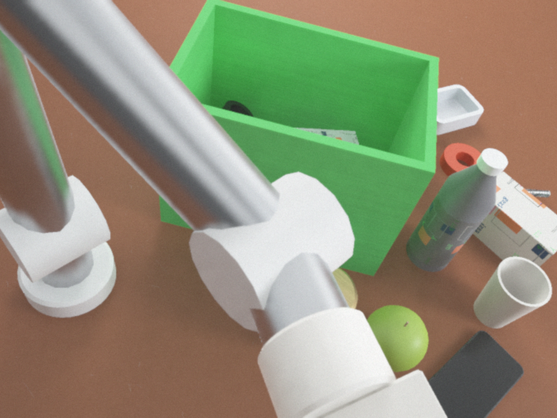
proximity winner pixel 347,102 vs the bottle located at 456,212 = bottle located at 456,212
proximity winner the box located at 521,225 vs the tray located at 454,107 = box
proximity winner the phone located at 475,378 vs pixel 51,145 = pixel 51,145
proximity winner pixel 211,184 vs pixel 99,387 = pixel 211,184
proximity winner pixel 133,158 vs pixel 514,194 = pixel 133,158
